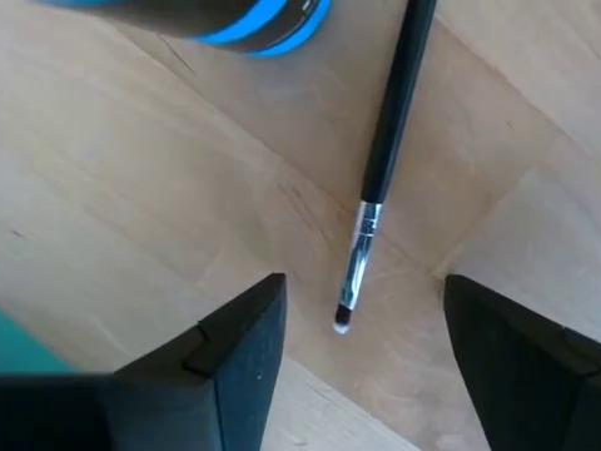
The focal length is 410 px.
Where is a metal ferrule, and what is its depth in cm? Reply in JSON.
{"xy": [368, 214], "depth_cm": 10.3}
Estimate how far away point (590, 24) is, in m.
0.086
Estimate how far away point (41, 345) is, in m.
0.130
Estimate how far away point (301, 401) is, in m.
0.127
